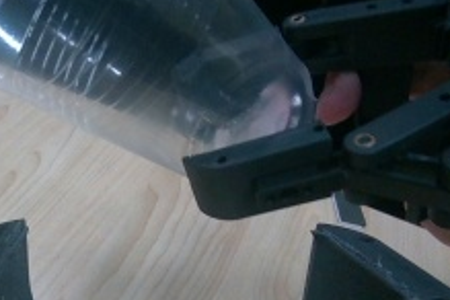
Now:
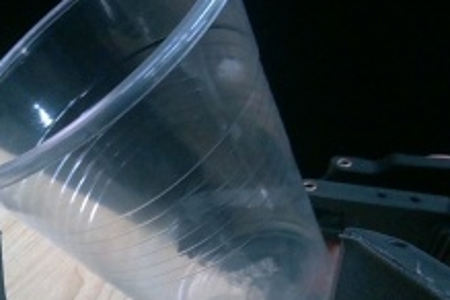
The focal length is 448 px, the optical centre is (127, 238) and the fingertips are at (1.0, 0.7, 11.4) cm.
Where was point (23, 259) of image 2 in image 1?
[100, 181]
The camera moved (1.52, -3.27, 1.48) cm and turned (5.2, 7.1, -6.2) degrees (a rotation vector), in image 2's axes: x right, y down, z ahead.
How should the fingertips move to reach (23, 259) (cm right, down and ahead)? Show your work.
In image 1: (100, 181)
Lens distortion: small
Corrected for the turn = (100, 181) rotated by (-5.2, -7.1, 6.2) degrees = (48, 216)
Parallax in y = 216 - 259 = -43 px
Pixels from centre = 216 - 238 = -22 px
Depth = (focal length * move down - pixels from centre * move ahead) / parallax = (448 * (-3.27) - (-22) * 1.48) / (-43) = (-1464.96 - (-32.56)) / (-43) = -1432.4 / (-43) = 33.3 cm
Right of the camera = (x - centre x) * depth / focal length = (23 - 127) * 33.3 / 448 = -7.7 cm
Down from the camera = (y - centre y) * depth / focal length = (259 - 238) * 33.3 / 448 = 1.6 cm
From the fingertips = (right, down, depth) - fingertips = (-7.7, 1.6, 33.3) - (1.0, 0.7, 11.4) = (-8.7, 0.9, 21.9) cm
Would closing now pinch that exact spot? no
